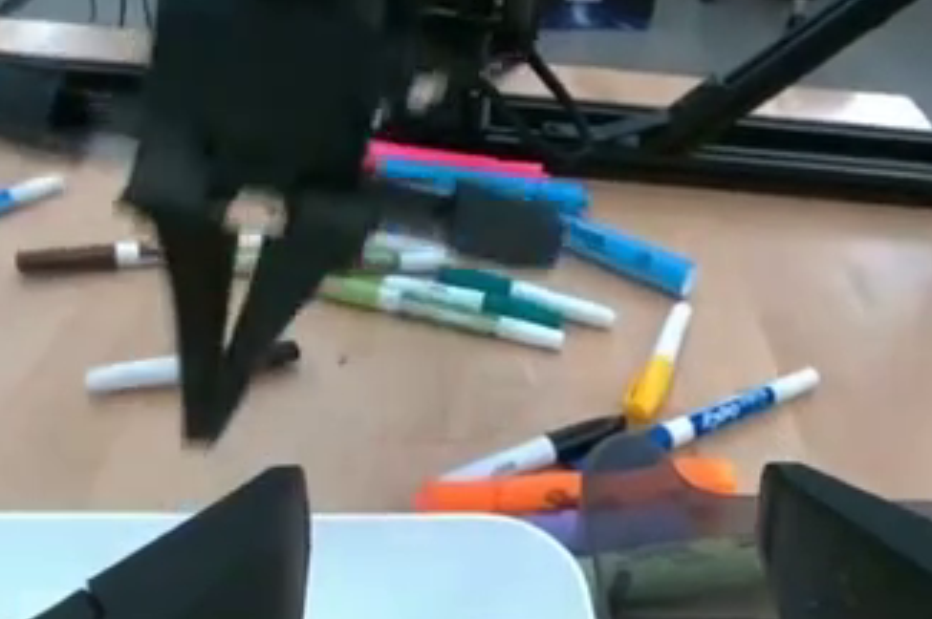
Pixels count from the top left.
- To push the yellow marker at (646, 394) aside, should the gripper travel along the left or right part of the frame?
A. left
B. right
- B.
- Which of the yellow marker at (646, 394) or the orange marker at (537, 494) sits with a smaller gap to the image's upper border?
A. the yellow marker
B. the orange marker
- A.
